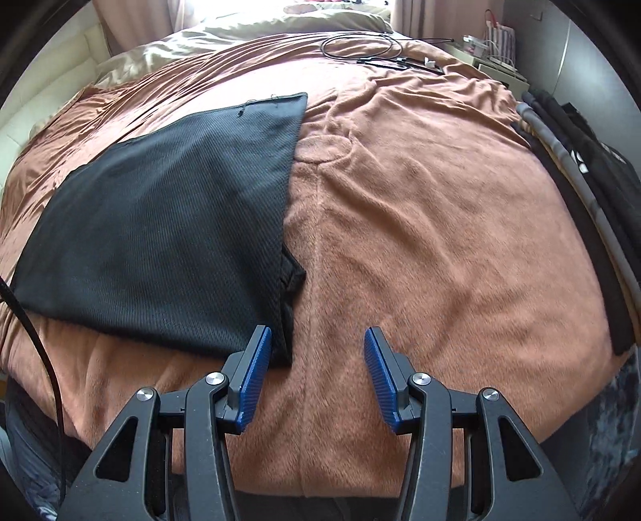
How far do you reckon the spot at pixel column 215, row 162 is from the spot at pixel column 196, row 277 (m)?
0.104

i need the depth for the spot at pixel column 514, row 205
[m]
0.156

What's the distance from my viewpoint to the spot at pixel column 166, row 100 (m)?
0.382

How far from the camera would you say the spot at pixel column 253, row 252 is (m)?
0.139

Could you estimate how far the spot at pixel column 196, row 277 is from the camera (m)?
0.136

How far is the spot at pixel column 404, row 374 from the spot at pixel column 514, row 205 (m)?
0.177

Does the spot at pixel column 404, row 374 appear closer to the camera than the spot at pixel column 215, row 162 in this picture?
yes

